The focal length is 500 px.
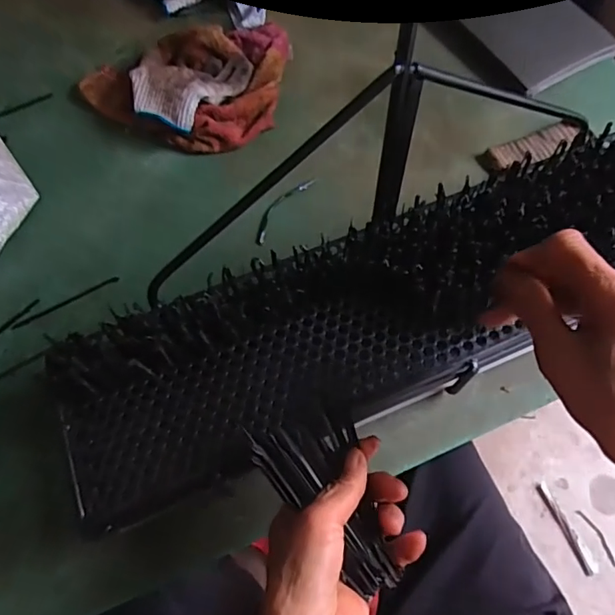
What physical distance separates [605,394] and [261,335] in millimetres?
238

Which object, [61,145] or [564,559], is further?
[564,559]

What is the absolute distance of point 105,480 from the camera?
353mm

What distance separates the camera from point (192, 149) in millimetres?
575

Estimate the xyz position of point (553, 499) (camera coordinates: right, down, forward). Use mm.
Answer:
(482, 375, 971)

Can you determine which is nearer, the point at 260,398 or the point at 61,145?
the point at 260,398

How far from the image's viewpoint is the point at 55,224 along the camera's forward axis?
539 mm

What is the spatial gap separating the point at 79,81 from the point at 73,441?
0.473 m

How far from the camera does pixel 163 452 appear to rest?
14.05 inches

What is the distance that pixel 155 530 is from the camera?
411 millimetres

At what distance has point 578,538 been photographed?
37.21 inches

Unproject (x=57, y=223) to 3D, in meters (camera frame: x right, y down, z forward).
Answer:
(-0.271, -0.091, 0.540)

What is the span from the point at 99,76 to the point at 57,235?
0.231 metres

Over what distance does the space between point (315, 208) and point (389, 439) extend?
0.270 m

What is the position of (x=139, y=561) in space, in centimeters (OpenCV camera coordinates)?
(-13.7, 20.8, 40.5)

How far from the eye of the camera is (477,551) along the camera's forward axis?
47.3 cm

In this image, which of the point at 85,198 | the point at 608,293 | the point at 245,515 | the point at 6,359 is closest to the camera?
the point at 608,293

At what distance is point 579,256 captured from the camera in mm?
258

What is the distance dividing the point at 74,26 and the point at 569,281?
2.381 ft

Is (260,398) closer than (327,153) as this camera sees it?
Yes

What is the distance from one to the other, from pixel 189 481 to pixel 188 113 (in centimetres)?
40.0

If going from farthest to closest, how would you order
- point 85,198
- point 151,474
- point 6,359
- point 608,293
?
1. point 85,198
2. point 6,359
3. point 151,474
4. point 608,293

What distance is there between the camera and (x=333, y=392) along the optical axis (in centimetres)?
37.3
